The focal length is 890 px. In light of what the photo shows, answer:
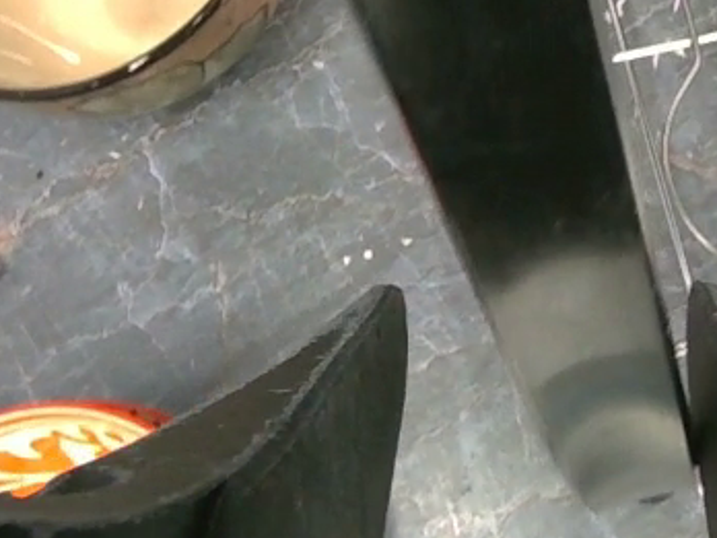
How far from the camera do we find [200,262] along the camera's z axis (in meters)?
0.322

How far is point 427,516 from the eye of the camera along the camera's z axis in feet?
0.927

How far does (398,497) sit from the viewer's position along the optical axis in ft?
0.940

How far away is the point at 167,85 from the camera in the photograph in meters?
0.283

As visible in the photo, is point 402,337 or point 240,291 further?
point 240,291

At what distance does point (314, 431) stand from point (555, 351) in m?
0.029

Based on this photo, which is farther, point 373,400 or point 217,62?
point 217,62

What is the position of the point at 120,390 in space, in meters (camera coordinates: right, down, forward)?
(-0.076, 0.039, 0.322)

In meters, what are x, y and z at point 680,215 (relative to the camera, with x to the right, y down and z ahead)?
(0.103, -0.017, 0.274)

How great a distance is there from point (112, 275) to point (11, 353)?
42mm

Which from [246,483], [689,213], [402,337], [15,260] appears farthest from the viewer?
[15,260]

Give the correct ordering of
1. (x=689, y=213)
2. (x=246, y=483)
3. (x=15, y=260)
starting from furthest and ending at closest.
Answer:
(x=15, y=260), (x=689, y=213), (x=246, y=483)

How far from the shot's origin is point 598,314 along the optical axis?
0.097 metres

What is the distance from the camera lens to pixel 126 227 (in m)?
0.333

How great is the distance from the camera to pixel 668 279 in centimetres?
27.2

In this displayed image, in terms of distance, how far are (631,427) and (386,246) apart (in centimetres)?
18.8

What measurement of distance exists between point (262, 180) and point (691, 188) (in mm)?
146

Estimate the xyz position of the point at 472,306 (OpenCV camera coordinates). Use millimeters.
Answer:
(38, 12, 290)

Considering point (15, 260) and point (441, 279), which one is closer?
point (441, 279)

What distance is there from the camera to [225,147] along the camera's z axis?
1.074 ft

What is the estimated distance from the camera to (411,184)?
30.4 cm

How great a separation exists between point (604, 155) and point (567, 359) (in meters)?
0.032
